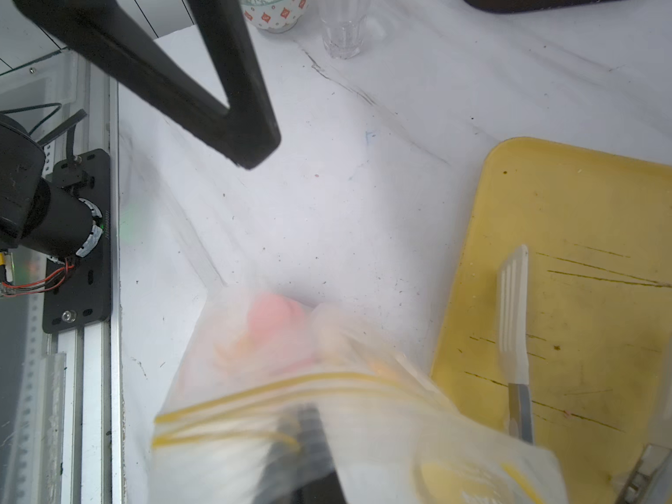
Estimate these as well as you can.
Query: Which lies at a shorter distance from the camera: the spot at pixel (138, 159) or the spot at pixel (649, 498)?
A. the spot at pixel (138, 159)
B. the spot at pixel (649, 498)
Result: B. the spot at pixel (649, 498)
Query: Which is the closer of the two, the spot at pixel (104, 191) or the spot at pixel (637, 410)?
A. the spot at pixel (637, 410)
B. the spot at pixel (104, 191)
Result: A. the spot at pixel (637, 410)
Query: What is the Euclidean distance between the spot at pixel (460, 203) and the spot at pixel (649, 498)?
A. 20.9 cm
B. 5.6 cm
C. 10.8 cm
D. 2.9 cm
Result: A. 20.9 cm
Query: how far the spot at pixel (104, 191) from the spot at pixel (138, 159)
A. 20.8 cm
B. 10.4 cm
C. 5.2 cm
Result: C. 5.2 cm
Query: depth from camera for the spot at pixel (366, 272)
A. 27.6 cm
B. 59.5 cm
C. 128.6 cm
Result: A. 27.6 cm
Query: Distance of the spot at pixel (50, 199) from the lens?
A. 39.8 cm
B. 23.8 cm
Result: B. 23.8 cm
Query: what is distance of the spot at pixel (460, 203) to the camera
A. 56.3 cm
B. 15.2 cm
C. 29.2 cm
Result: C. 29.2 cm
